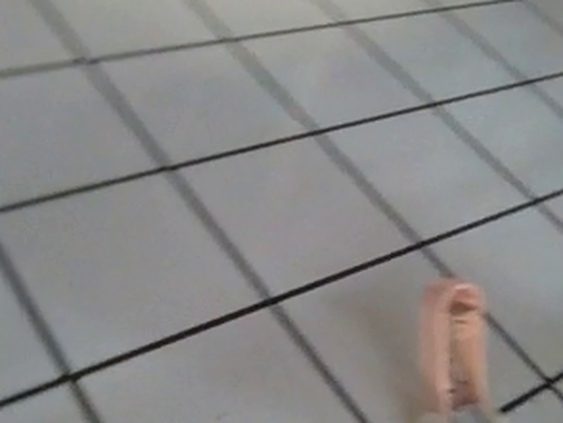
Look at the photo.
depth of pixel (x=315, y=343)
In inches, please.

about 14 inches

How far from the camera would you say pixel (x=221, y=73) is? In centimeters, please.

about 48 centimeters

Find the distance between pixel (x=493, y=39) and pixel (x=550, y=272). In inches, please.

about 10 inches

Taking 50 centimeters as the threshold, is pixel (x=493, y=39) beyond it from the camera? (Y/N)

Y

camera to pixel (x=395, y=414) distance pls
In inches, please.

about 13 inches

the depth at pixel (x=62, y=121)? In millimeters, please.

about 418 millimeters

